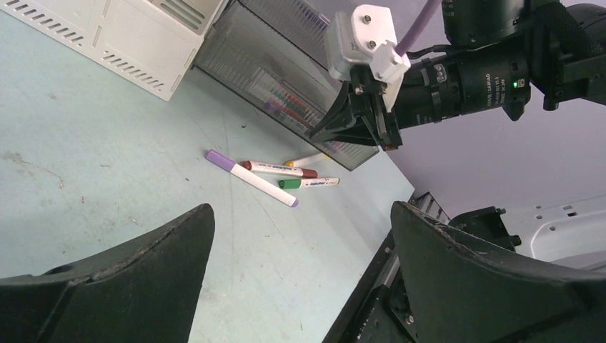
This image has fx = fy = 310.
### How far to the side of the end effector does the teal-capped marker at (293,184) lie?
1.2 centimetres left.

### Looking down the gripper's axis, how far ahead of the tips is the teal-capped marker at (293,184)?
16.0 centimetres.

